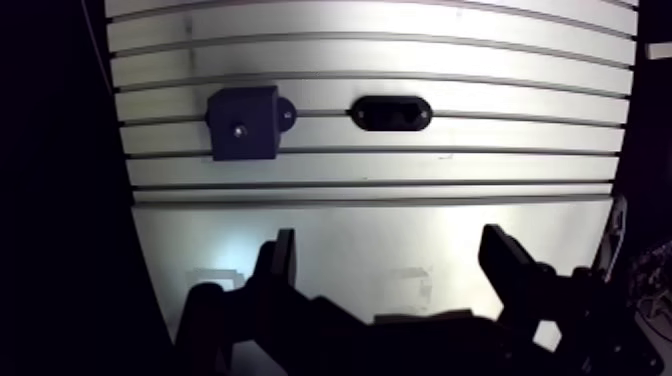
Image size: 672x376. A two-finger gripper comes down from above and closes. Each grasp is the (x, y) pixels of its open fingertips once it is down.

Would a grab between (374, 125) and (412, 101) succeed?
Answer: No

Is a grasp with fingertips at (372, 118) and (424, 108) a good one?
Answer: No

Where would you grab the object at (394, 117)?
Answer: [[392, 134], [394, 91]]

